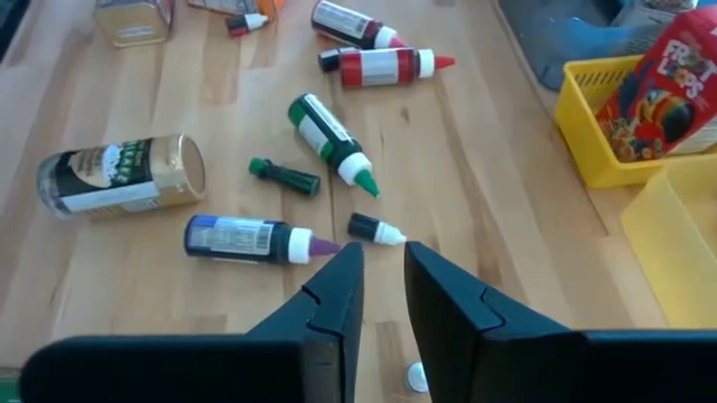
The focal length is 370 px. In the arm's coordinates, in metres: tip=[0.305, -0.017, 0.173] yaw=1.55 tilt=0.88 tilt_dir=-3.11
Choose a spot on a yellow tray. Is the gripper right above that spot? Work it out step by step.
Yellow tray: pixel (670, 213)
Going straight down, the gripper lands at: (386, 346)
Offset right in the image ≈ 0.201 m
Offset up in the image ≈ 0.077 m
Image right, in the arm's axes = (cos(yaw), sin(yaw)) = (cos(1.55), sin(1.55)) = (0.021, 1.000)
Image up, in the arm's axes = (-sin(yaw), cos(yaw)) = (-1.000, 0.021)
Move = offset right × image right + offset up × image up = 0.201 × (0.021, 1.000) + 0.077 × (-1.000, 0.021) = (-0.073, 0.203) m
New position = tip + move = (0.305, -0.017) + (-0.073, 0.203) = (0.232, 0.186) m
Distance to move = √((-0.073)² + 0.203²) = 0.216 m
Lined up (within 0.02 m)? 0.216 ≥ 0.02, so no
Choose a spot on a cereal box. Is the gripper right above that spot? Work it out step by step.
Cereal box: pixel (655, 115)
Going straight down, the gripper lands at: (386, 346)
Offset right in the image ≈ 0.219 m
Offset up in the image ≈ 0.160 m
Image right, in the arm's axes = (cos(yaw), sin(yaw)) = (cos(1.55), sin(1.55)) = (0.021, 1.000)
Image up, in the arm's axes = (-sin(yaw), cos(yaw)) = (-1.000, 0.021)
Move = offset right × image right + offset up × image up = 0.219 × (0.021, 1.000) + 0.160 × (-1.000, 0.021) = (-0.155, 0.222) m
New position = tip + move = (0.305, -0.017) + (-0.155, 0.222) = (0.150, 0.205) m
Distance to move = √((-0.155)² + 0.222²) = 0.271 m
Lined up (within 0.02 m)? 0.271 ≥ 0.02, so no
